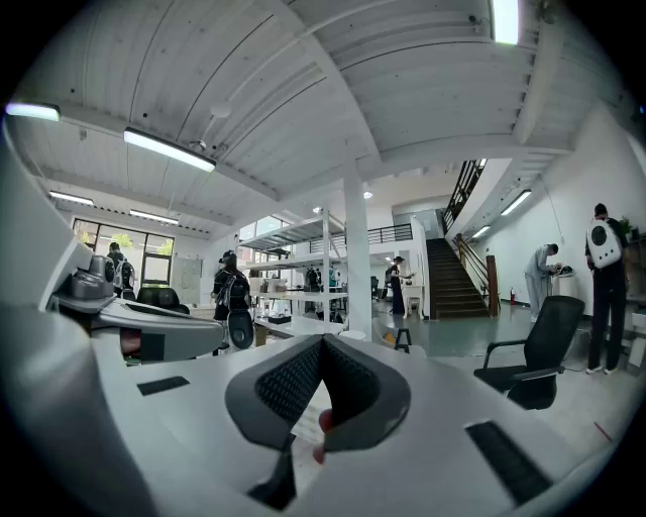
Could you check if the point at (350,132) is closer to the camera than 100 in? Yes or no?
yes
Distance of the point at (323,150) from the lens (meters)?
It's 1.753 m away.
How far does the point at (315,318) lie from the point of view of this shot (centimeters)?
It's roughly 218.6 cm from the lens.
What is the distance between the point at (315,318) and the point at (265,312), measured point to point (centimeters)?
Best guess: 80.2 cm.
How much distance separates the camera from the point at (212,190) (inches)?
That's 92.6 in.
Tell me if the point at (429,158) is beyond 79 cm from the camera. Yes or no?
yes
